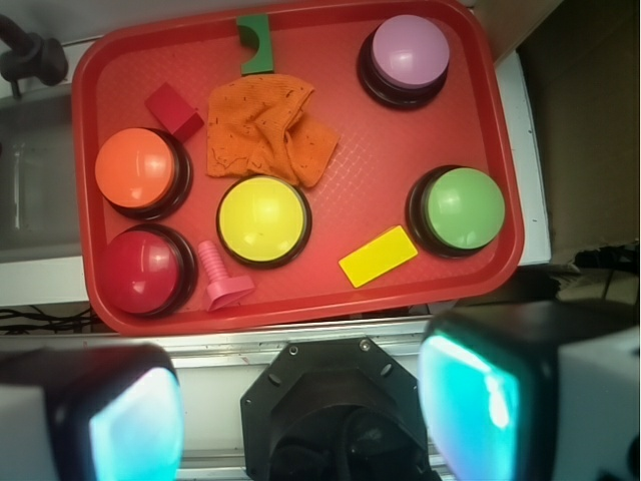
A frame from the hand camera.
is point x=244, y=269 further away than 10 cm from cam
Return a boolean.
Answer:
true
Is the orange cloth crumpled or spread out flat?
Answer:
Crumpled
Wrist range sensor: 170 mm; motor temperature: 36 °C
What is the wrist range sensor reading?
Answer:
The wrist range sensor reads 170 mm.
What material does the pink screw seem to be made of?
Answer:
Plastic
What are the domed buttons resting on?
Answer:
A red plastic tray
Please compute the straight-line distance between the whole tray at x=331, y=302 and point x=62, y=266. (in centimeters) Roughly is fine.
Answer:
My estimate is 27 cm.
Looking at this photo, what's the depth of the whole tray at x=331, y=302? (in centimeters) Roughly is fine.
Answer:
Its depth is about 30 cm.
